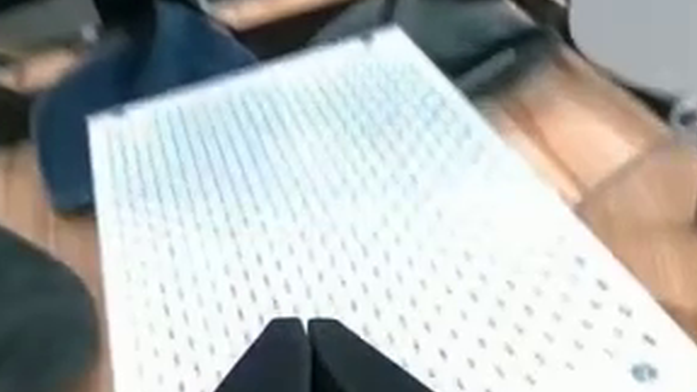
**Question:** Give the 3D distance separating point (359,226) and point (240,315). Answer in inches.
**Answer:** 3.0 inches

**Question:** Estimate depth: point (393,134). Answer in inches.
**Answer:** 17.2 inches

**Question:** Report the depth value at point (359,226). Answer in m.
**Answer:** 0.381 metres

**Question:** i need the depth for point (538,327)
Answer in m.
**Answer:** 0.318 metres

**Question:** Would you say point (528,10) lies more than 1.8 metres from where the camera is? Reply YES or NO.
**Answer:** NO

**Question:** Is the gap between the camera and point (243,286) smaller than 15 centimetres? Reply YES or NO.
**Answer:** NO

